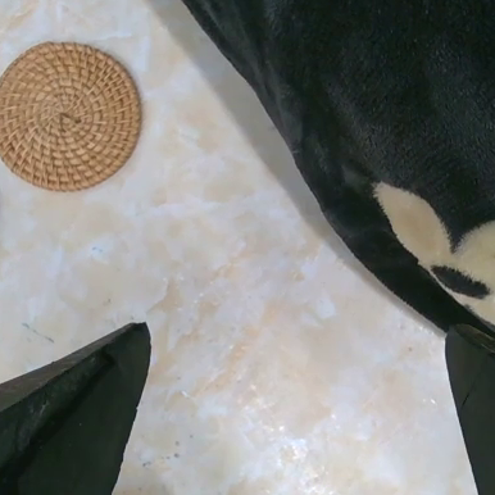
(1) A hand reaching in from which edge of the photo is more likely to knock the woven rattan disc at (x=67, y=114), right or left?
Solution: left
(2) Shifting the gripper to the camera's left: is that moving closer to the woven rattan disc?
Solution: yes
